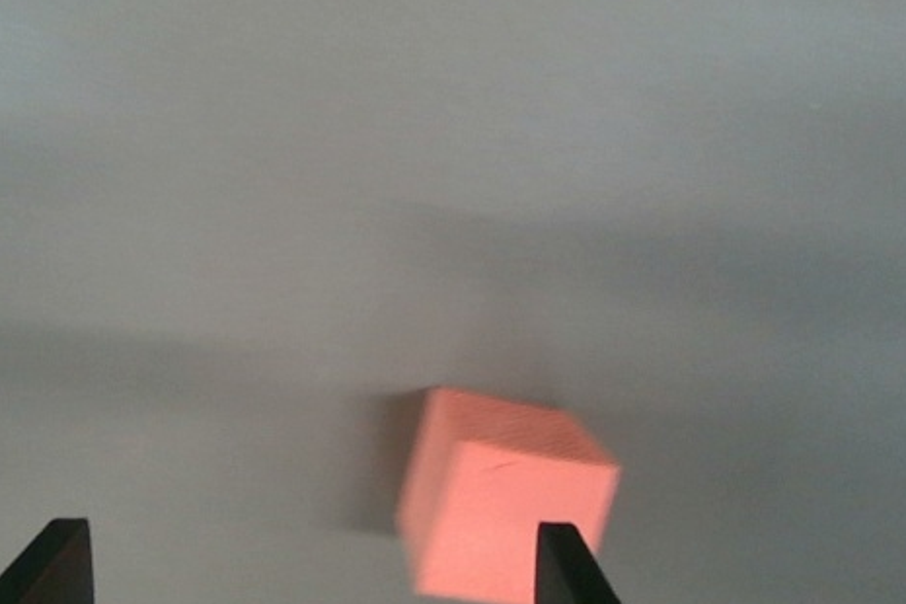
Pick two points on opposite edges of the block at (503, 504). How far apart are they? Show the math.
Actual size ≈ 8.2 cm
Edge pixels: (405, 484), (605, 525)
Apparent size = sqrt((605 - 405)^2 + (525 - 484)^2) = 204 px
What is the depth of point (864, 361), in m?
0.328
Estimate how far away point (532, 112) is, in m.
0.301
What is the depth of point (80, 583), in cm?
14.6
